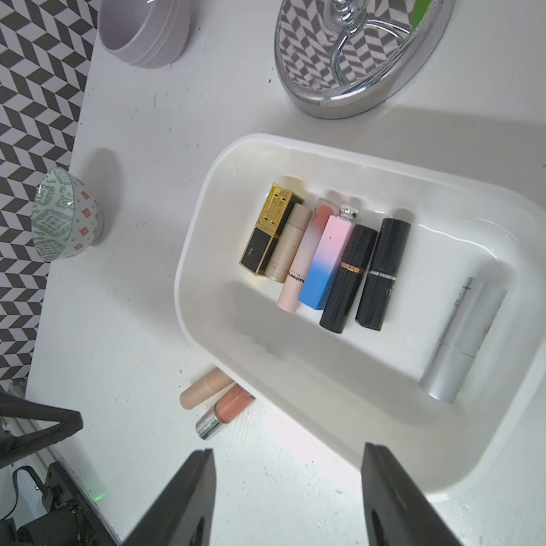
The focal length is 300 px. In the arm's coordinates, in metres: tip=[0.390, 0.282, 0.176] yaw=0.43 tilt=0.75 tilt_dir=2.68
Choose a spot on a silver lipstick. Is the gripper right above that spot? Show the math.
Silver lipstick: at (463, 337)
Going straight down, the gripper lands at: (381, 377)
Offset right in the image ≈ 0.054 m
Offset up in the image ≈ 0.031 m
Image right, in the arm's axes = (cos(yaw), sin(yaw)) = (cos(0.43), sin(0.43)) = (0.909, 0.417)
Image up, in the arm's axes = (-sin(yaw), cos(yaw)) = (-0.417, 0.909)
Move = offset right × image right + offset up × image up = 0.054 × (0.909, 0.417) + 0.031 × (-0.417, 0.909) = (0.036, 0.051) m
Target = tip + move = (0.390, 0.282) + (0.036, 0.051) = (0.426, 0.333) m
Length of the move = √(0.036² + 0.051²) = 0.062 m
Lined up (within 0.02 m)? 0.062 ≥ 0.02, so no
